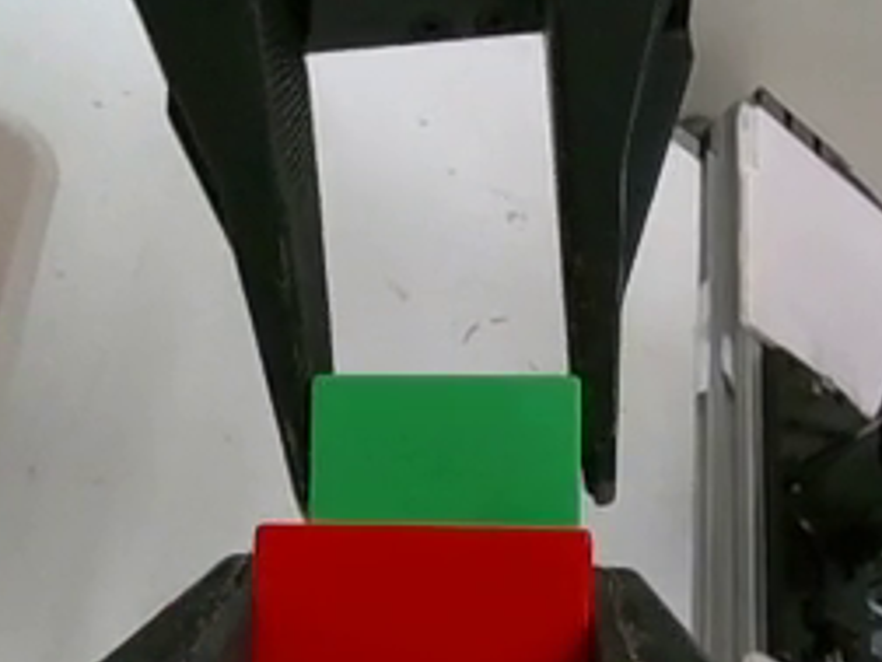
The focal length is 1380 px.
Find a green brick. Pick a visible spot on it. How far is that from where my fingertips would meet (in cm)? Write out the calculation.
Where the fingertips would meet: pixel (428, 595), depth ~ 14.9 cm
Green brick: pixel (407, 446), depth ~ 15.7 cm
Ahead = object depth - fingertip depth = 15.7 - 14.9 = 0.8 cm
Right of the fingertips ~ -0.3 cm
Down from the fingertips ~ -1.6 cm
Total distance = sqrt(ahead**2 + right**2 + down**2) = sqrt(0.8**2 + (-0.3)**2 + (-1.6)**2) = 1.8 cm
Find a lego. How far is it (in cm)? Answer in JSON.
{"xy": [390, 628], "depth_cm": 12.8}
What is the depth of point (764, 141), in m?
0.861
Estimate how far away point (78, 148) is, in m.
0.500
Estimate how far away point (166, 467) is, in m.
0.465
